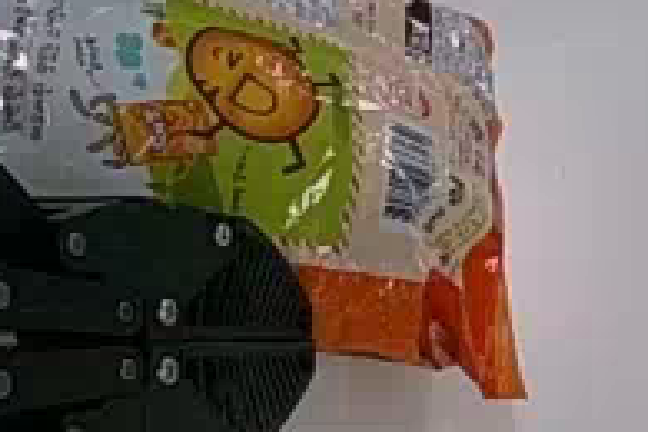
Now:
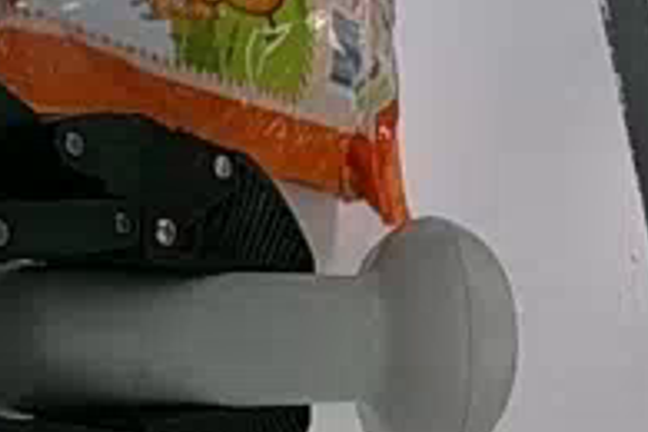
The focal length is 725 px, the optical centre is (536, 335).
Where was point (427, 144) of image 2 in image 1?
[543, 253]
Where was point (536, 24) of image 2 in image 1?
out of view
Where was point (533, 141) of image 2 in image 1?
out of view
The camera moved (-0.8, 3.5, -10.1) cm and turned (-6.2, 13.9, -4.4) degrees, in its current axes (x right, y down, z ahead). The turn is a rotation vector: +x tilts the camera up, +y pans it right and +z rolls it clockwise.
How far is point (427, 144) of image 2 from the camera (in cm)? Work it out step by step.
Same point in image 1: (543, 253)
Lens distortion: small
With the camera's turn undone = (543, 253) rotated by (6.2, -13.9, 4.4) degrees = (372, 162)
Parallax in x = 372 − 427 = -55 px
Pixels from centre = 372 − 536 = -164 px
Depth = (focal length × move right − pixels from centre × move ahead) / parallax = (725 × (-0.8) − (-164) × (-10.1)) / (-55) = (-580 − 1656.4) / (-55) = -2236.4 / (-55) = 40.7 cm
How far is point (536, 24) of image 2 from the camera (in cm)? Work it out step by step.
Same point in image 1: out of view, so can't triangulate
Depth ≈ 54.1 cm
